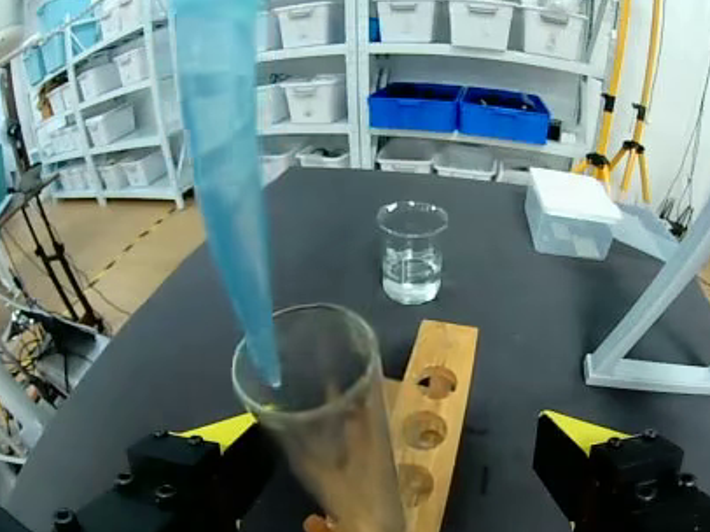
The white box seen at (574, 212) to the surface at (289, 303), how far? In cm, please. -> Best guess: 33.5 centimeters.
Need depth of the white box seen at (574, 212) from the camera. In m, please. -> It's about 0.370 meters away.
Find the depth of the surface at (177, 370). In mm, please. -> Looks like 309 millimeters.
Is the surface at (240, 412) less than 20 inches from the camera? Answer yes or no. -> Yes.
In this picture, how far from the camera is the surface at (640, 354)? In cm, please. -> That's 26.7 centimeters.
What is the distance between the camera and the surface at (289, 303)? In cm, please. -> I'd say 37.6 centimeters.
